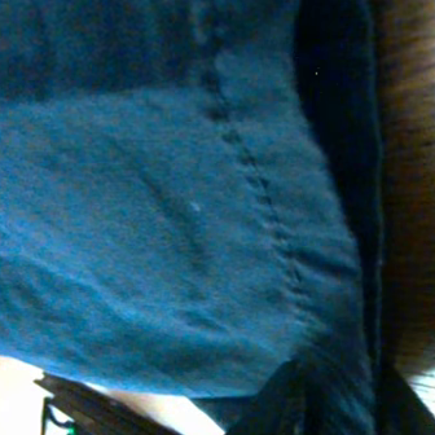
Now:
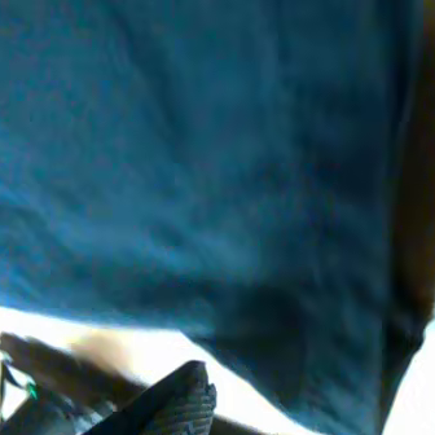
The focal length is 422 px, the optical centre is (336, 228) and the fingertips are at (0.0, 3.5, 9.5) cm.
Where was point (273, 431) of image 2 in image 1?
out of view
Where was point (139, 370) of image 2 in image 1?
[169, 420]
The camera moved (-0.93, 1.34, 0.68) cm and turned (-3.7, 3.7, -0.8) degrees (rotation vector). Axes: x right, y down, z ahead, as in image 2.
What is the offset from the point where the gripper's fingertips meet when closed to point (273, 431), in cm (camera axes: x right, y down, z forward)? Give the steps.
Match in image 1: out of view, so can't triangulate
Depth: about 21.9 cm
Right of the camera = (x - centre x) * depth / focal length = (273 - 336) * 21.9 / 422 = -3.3 cm
Down from the camera = (y - centre y) * depth / focal length = (431 - 228) * 21.9 / 422 = 10.5 cm
Offset = (right, down, depth) - fingertips = (-3.3, 10.5, 21.9) - (0.0, 3.5, 9.5) = (-3.3, 7.0, 12.4) cm
If I closed now, would that point be between the fingertips? no
